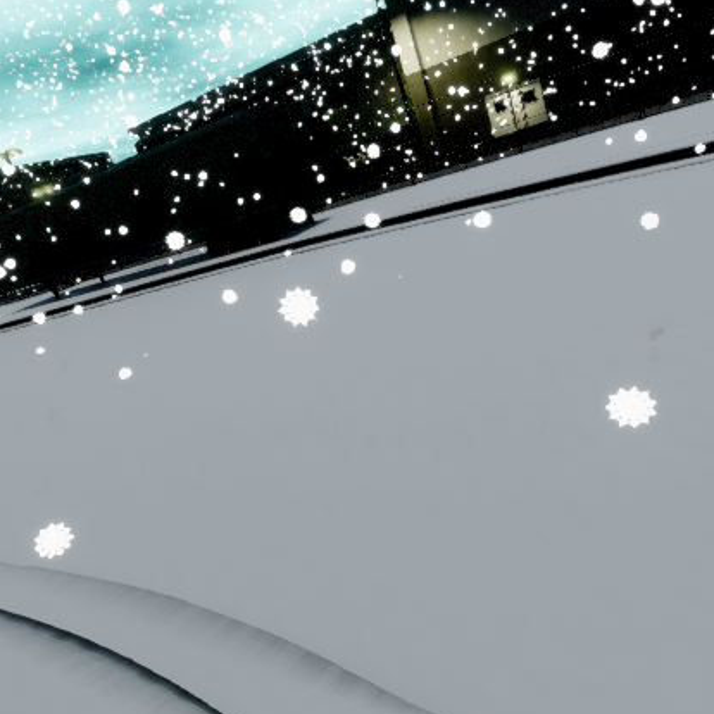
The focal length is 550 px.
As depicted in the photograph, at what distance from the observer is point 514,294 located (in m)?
5.57

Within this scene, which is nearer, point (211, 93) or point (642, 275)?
point (642, 275)

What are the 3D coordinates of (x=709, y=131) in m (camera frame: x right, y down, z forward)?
(6.08, -3.90, 9.30)

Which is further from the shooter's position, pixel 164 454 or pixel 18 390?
pixel 18 390

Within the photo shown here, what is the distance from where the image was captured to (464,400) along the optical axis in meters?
3.83

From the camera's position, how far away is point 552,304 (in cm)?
495

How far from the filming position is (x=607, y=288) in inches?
192

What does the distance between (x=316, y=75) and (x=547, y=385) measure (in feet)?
146

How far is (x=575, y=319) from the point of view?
451 centimetres

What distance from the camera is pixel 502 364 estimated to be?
4152 millimetres

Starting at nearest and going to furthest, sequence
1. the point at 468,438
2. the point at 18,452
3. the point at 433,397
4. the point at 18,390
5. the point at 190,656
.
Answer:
the point at 190,656 < the point at 468,438 < the point at 433,397 < the point at 18,452 < the point at 18,390

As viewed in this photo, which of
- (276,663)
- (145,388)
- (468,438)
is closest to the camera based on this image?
(276,663)

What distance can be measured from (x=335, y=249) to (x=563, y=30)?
23551 millimetres

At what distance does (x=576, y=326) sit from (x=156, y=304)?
11594mm

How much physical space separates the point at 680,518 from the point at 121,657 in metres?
2.31

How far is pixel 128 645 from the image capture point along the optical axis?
2.55 m

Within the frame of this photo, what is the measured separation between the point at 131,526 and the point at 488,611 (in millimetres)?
2510

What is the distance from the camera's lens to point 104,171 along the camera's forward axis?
696 inches

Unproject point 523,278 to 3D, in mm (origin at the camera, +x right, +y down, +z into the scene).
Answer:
(1814, -870, 5978)

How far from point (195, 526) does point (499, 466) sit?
73.5 inches

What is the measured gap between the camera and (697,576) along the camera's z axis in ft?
6.71

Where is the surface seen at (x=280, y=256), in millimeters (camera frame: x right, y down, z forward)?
(-2017, -2680, 14338)
